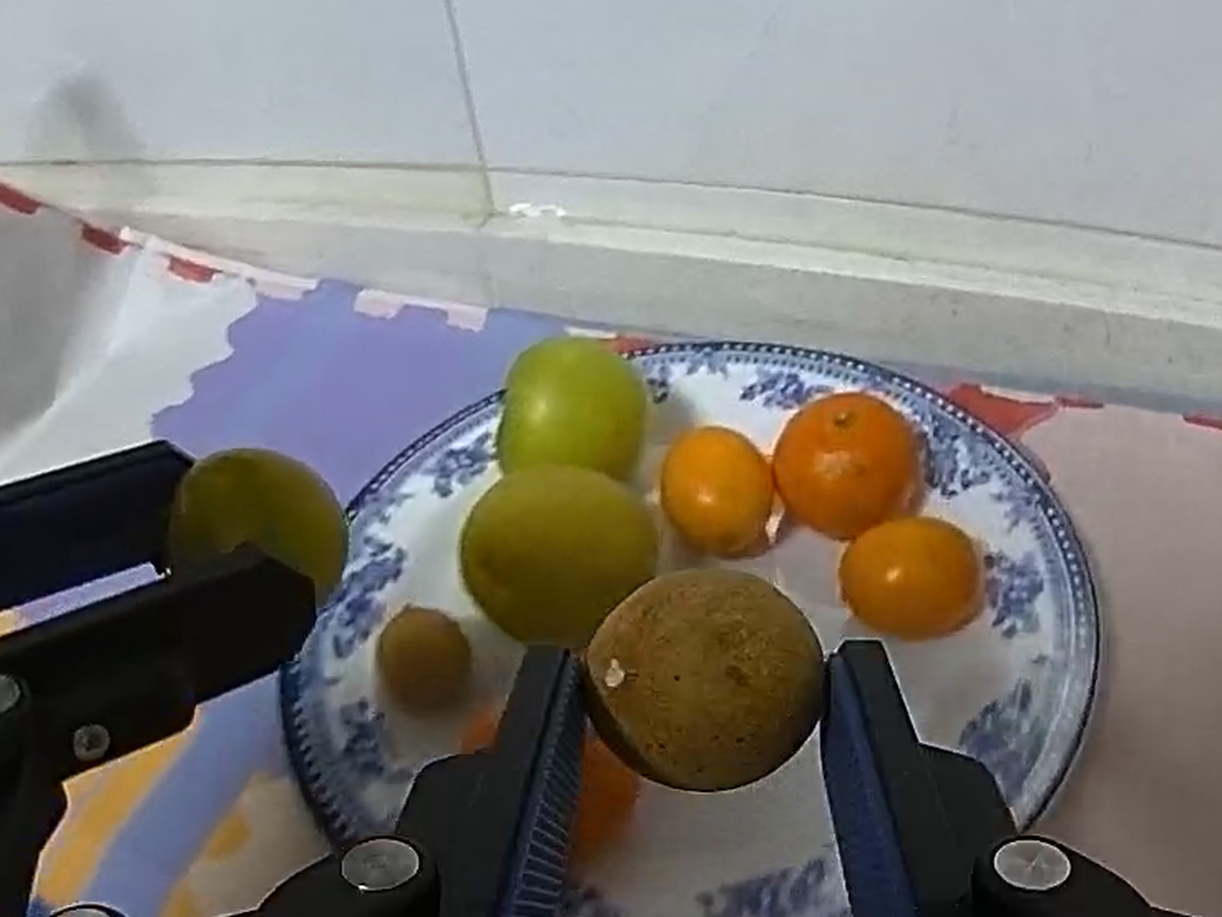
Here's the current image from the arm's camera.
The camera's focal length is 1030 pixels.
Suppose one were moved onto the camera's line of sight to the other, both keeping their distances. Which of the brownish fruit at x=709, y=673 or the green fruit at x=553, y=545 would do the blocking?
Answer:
the brownish fruit
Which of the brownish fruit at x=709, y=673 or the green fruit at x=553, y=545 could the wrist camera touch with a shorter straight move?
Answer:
the brownish fruit
